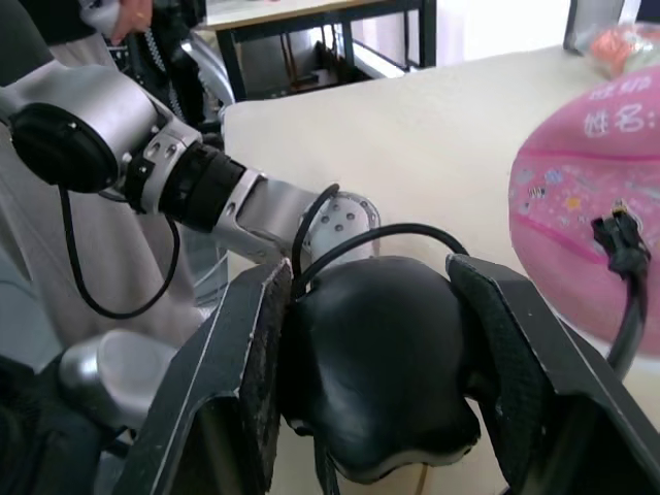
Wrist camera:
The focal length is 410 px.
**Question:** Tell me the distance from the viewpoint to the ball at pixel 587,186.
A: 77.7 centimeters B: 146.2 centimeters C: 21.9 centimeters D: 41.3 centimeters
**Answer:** C

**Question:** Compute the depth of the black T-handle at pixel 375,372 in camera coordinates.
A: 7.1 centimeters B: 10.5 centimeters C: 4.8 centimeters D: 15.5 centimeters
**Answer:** A

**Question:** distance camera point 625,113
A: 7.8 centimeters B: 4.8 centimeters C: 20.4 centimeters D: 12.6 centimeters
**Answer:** C

